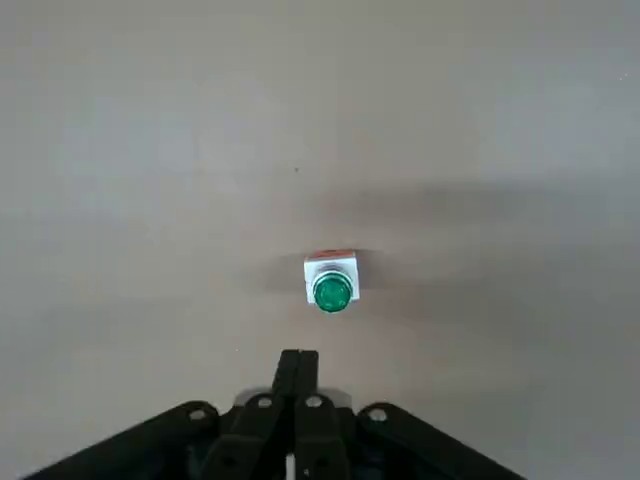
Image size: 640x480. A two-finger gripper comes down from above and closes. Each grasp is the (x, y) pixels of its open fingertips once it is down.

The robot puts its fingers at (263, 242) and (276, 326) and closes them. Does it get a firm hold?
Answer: No

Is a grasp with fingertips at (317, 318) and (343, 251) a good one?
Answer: Yes

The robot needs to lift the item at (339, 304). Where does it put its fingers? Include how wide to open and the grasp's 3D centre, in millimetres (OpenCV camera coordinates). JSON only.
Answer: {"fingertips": [[327, 237], [333, 322]], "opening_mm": 59, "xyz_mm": [6, 24, 263]}

